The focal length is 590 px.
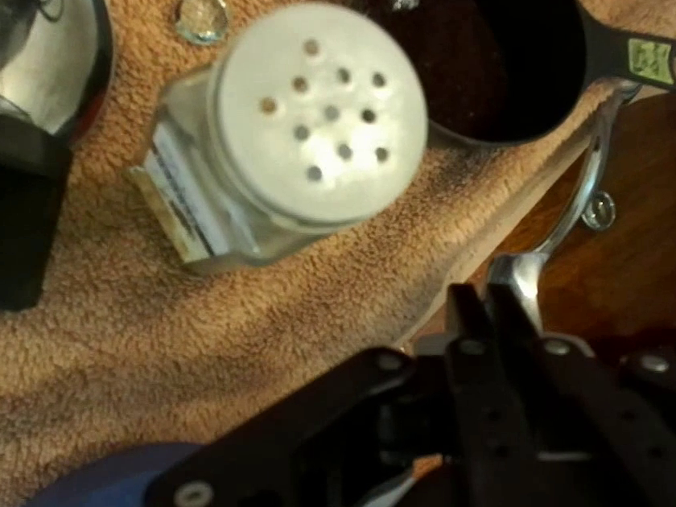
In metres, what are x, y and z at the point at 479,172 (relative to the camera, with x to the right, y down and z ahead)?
(0.058, -0.033, 0.241)

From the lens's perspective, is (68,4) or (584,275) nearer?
(68,4)

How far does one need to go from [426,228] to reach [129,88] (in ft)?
0.38

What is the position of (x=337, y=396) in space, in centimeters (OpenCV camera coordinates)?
(0.0, 2.6, 10.9)

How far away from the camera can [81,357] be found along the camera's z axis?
0.598 feet

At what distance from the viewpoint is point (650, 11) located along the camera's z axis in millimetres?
287

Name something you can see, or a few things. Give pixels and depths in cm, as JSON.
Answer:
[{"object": "shaker lid", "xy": [324, 117], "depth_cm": 10.6}, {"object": "black cup", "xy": [542, 48], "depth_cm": 23.2}, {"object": "yellow-green label", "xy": [651, 60], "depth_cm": 23.5}]

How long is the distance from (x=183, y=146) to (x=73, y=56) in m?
0.07

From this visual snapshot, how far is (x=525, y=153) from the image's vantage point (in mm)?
251

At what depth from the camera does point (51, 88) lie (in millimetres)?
167

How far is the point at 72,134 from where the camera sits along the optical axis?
0.17m

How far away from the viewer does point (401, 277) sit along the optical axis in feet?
0.74

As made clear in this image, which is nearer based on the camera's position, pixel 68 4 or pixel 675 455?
pixel 675 455

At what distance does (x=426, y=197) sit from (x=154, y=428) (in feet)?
0.42

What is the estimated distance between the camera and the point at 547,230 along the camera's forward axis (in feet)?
0.86

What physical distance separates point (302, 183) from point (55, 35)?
10.4 cm

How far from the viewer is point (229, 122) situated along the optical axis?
0.10 metres

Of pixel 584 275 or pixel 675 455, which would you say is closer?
pixel 675 455
